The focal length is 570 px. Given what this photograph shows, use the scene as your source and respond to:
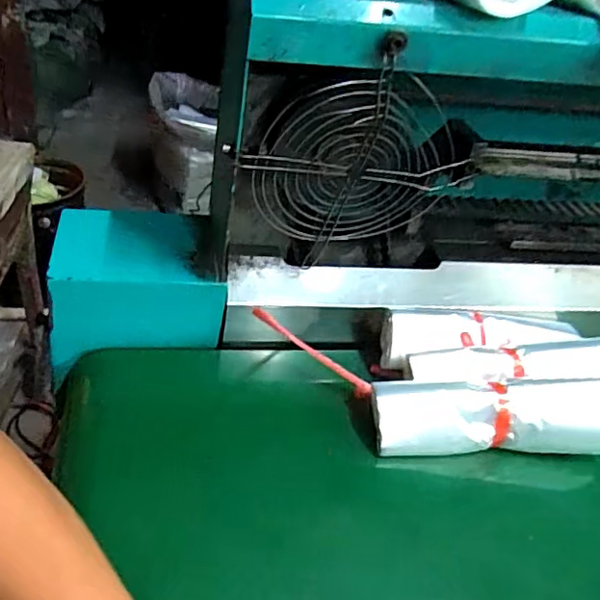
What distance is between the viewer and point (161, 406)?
0.590 metres

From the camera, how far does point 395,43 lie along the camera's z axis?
403mm

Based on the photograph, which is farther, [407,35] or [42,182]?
[42,182]

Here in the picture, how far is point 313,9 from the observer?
396mm

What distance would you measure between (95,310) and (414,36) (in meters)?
0.364

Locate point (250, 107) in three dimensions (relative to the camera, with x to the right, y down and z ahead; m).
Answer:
(-0.045, -0.173, 0.498)

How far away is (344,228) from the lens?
530 millimetres

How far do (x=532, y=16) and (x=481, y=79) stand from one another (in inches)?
2.05

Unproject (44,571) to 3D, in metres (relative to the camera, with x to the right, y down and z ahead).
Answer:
(-0.136, 0.144, 0.297)

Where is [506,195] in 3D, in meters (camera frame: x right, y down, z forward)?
(0.195, -0.101, 0.569)

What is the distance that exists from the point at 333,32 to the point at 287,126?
7.5 centimetres

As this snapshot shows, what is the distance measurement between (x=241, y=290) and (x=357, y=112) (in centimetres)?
21.0

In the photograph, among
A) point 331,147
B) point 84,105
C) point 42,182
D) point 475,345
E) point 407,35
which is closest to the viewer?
point 407,35

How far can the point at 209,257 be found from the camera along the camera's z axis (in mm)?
555

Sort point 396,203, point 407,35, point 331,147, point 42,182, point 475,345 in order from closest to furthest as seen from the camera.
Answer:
point 407,35
point 331,147
point 396,203
point 475,345
point 42,182

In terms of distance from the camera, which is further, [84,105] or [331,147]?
[84,105]

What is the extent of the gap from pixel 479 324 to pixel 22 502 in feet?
1.448

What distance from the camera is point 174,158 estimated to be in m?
1.774

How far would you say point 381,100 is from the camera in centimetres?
43.3

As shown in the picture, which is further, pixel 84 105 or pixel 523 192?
pixel 84 105

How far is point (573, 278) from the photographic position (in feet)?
2.121

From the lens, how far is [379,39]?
40.2 centimetres

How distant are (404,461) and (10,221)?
2.987ft
